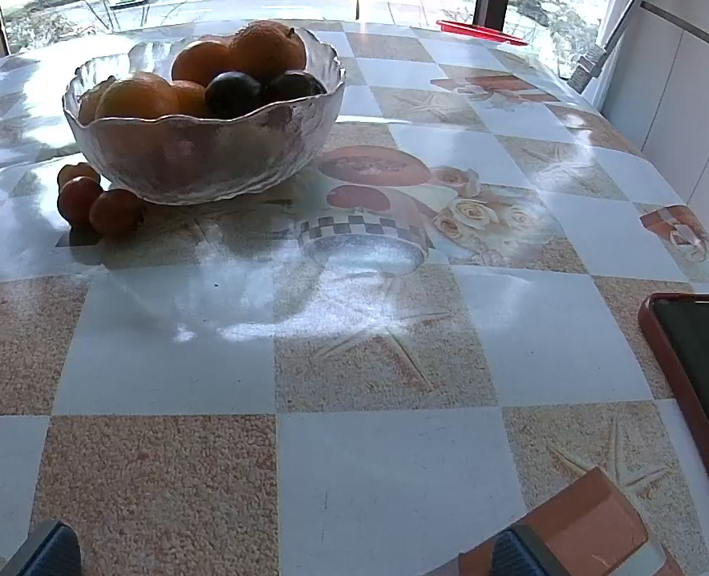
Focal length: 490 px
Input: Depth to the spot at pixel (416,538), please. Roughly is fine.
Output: 4 in
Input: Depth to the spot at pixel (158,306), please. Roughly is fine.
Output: 6 in
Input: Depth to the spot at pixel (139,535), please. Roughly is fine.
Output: 4 in
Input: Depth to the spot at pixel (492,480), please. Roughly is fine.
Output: 5 in
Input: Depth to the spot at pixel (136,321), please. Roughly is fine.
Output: 6 in
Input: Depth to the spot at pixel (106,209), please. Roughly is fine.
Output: 7 in
